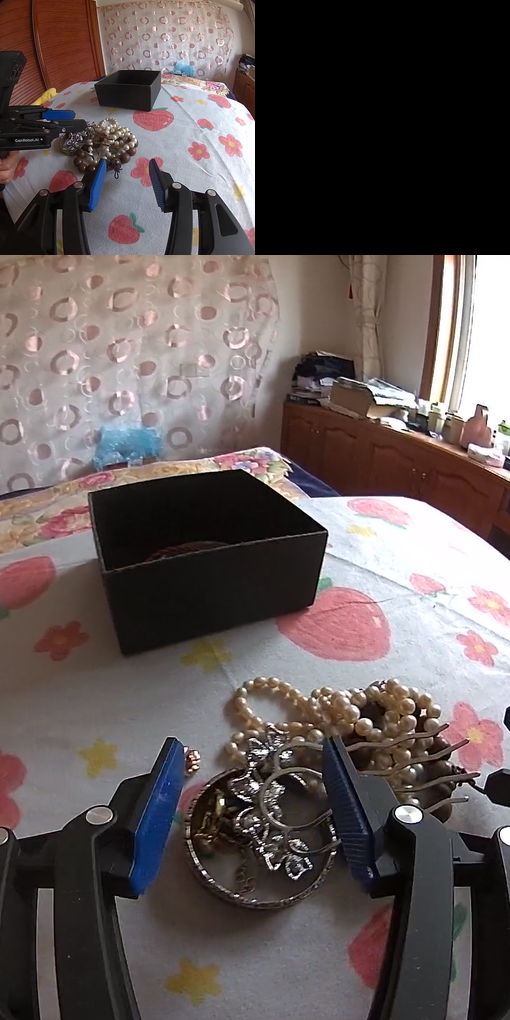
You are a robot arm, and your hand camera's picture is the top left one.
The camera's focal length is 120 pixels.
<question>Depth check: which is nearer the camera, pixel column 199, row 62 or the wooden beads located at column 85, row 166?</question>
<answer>the wooden beads located at column 85, row 166</answer>
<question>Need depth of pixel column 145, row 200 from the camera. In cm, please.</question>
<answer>11.3cm</answer>
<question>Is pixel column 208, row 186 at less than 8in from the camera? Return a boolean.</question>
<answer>true</answer>
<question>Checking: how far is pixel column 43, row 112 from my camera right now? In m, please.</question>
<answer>0.163m</answer>
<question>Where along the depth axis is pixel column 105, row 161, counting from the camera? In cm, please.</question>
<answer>11.6cm</answer>
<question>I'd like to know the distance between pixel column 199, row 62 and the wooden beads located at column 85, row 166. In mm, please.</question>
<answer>2172mm</answer>
